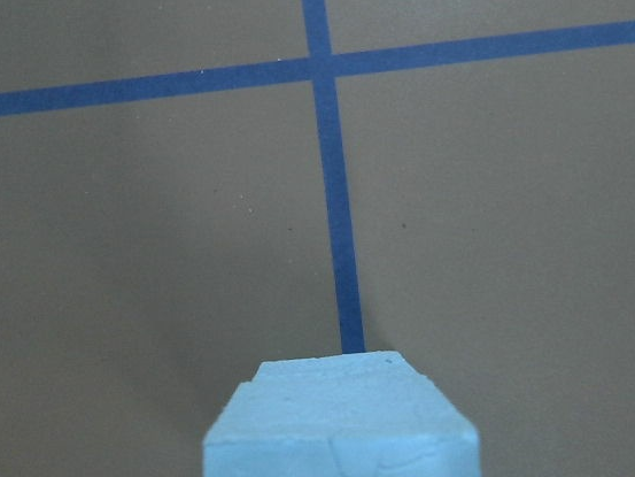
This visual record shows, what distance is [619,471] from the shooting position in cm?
22.7

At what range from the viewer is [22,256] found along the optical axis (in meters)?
0.23

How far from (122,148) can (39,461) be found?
138mm

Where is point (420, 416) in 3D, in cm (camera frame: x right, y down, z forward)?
(2.5, 4.3, 12.9)

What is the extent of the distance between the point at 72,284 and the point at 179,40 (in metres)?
0.12

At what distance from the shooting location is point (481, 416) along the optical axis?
0.23m

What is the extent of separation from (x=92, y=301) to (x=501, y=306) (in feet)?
0.58

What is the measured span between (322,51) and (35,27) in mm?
126

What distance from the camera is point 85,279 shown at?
0.23 m

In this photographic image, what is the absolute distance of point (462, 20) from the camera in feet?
0.77

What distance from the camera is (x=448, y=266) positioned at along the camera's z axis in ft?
0.76

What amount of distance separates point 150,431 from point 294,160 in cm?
13.2

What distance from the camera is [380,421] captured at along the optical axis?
0.13m

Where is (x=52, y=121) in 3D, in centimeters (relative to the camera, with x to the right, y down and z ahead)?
(-11.5, -5.1, 23.3)

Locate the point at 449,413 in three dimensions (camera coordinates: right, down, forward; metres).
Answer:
(0.033, 0.043, 0.132)

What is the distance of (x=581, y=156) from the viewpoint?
23.2cm

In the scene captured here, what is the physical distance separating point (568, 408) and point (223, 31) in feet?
0.73

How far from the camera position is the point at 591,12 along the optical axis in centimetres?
23.3
